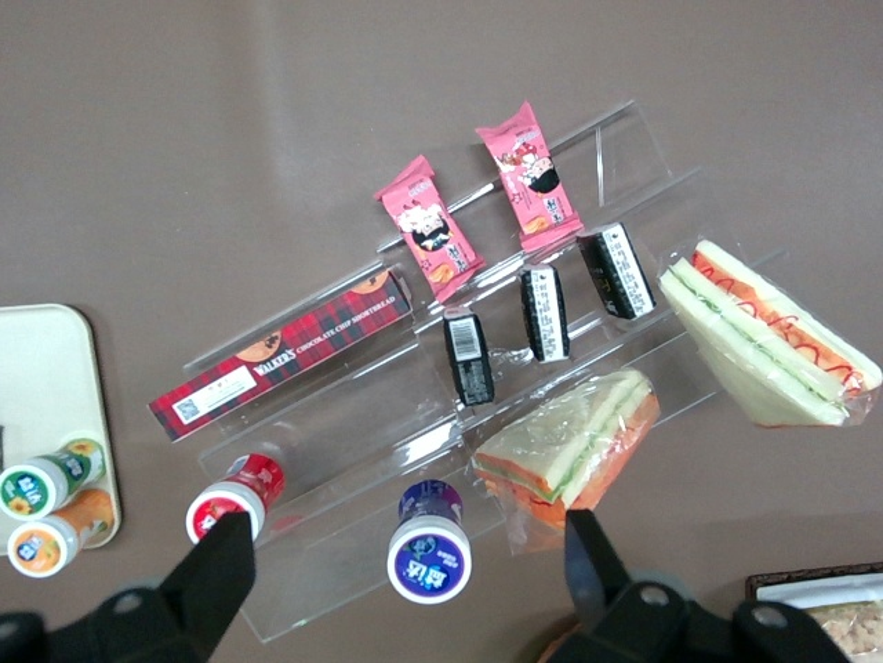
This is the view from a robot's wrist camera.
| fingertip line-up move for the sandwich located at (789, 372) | 22.1 cm right and 0.6 cm up |
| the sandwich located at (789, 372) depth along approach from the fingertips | 17.5 cm |
